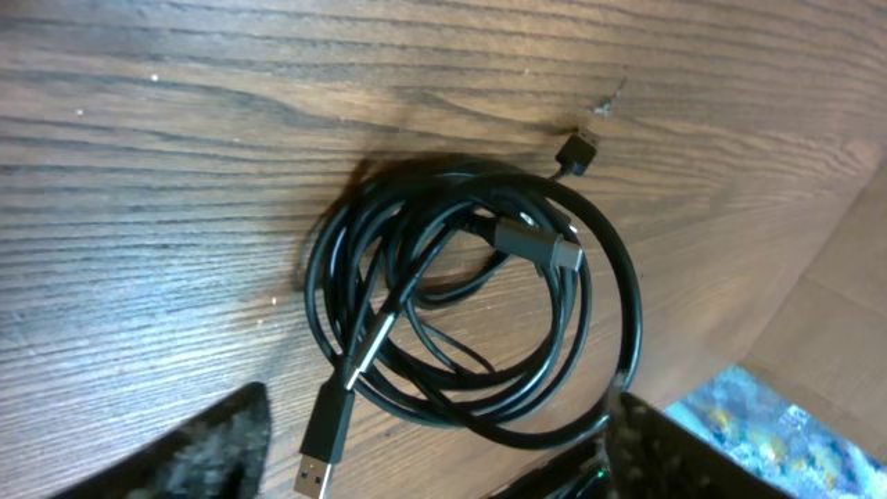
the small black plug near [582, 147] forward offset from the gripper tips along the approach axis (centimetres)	15
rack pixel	No rack in view.
